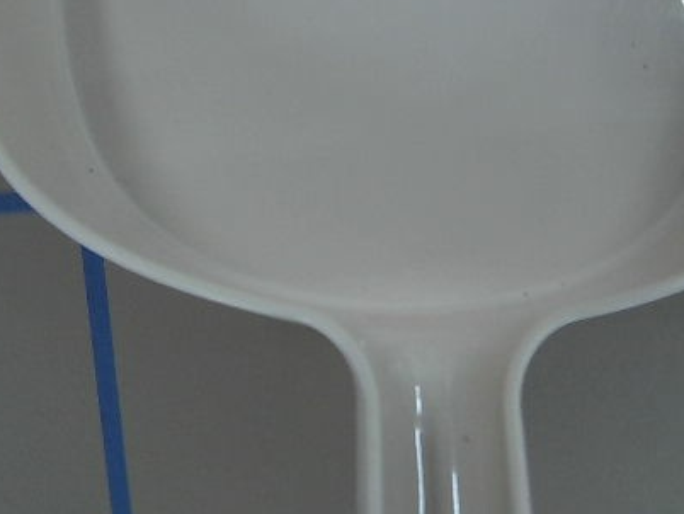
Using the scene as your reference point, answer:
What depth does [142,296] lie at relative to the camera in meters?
0.405

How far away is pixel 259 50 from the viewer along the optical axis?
0.730ft

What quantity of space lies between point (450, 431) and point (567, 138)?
0.324 feet

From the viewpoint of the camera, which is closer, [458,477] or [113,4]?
[458,477]

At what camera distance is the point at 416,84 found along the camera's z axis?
22.1 centimetres

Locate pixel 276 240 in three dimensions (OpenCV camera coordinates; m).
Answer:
(-0.017, -0.004, 0.212)

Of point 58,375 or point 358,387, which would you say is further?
point 58,375

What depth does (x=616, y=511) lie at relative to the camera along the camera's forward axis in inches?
17.46

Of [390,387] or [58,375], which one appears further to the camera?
[58,375]

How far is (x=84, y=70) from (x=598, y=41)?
14.6 cm

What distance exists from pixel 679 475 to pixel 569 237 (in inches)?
11.60

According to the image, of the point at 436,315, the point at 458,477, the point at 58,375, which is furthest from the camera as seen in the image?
the point at 58,375

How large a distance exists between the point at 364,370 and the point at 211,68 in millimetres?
103

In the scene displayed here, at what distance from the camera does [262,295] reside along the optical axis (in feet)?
0.668

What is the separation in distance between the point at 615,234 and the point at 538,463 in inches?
10.12

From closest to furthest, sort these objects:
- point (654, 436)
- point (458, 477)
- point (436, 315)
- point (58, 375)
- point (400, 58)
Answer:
point (458, 477)
point (436, 315)
point (400, 58)
point (58, 375)
point (654, 436)

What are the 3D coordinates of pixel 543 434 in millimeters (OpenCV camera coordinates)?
(111, 97, 433)

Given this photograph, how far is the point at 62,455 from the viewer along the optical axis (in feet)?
1.369

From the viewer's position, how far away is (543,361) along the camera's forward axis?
0.426 meters

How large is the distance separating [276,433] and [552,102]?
0.849 feet

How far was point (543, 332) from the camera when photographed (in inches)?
6.85

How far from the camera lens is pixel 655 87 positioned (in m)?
0.224

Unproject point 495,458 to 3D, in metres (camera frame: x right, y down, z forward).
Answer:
(0.031, 0.040, 0.158)
